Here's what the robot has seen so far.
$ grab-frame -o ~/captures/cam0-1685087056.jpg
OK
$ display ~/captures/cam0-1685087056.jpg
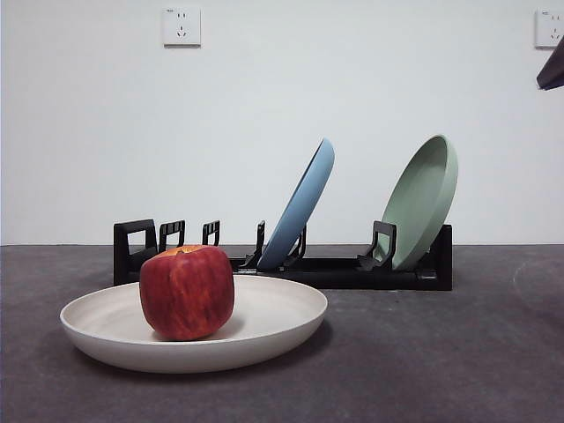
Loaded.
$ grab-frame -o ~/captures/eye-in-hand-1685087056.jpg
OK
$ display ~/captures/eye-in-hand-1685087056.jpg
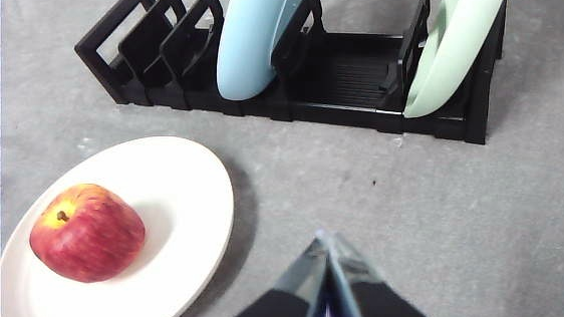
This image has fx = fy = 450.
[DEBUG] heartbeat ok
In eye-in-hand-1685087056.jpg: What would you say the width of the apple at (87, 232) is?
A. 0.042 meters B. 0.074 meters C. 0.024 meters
B
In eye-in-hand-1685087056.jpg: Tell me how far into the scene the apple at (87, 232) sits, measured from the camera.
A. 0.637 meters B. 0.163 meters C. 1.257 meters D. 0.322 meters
D
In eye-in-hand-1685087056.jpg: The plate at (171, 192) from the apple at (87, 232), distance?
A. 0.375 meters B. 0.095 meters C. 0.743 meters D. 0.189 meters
B
